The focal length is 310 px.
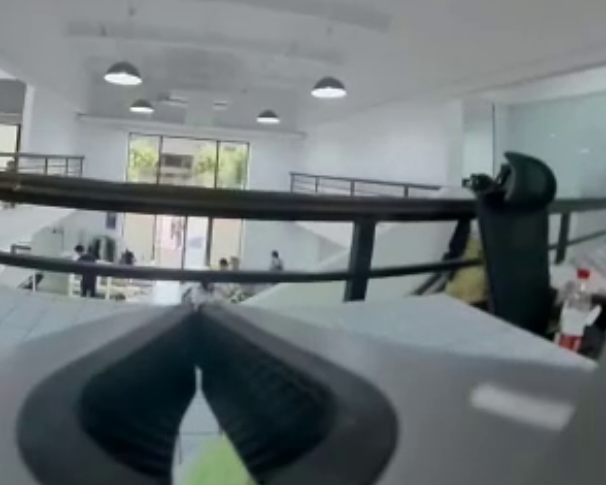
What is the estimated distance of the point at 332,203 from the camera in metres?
0.889

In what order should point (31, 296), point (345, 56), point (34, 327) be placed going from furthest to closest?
point (345, 56) → point (31, 296) → point (34, 327)

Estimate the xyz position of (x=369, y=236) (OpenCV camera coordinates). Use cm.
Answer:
(19.7, -1.5, 97.8)

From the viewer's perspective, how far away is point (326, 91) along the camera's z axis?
12.830ft

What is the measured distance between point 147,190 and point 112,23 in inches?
173.97

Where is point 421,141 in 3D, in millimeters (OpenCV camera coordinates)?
(1770, -1360, 4527)

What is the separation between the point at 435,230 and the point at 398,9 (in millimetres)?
2907

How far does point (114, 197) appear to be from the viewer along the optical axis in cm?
63.5

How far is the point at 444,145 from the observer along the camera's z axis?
4315mm

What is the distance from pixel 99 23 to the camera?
3003 mm

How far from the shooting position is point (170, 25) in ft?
11.116

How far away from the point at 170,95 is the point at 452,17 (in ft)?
14.966

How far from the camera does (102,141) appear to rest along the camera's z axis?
4.581m

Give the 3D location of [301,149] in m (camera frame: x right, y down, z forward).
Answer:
(0.035, -1.768, 6.008)

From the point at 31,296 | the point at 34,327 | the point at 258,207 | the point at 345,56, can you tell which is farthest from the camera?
the point at 345,56

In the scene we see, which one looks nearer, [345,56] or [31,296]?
[31,296]

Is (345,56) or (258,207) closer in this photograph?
(258,207)

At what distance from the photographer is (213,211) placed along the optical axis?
755 mm

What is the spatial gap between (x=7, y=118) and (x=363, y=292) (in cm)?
504.0

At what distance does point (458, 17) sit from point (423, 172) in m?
2.097

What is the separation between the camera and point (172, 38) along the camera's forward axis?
11.809 feet

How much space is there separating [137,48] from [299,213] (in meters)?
4.736
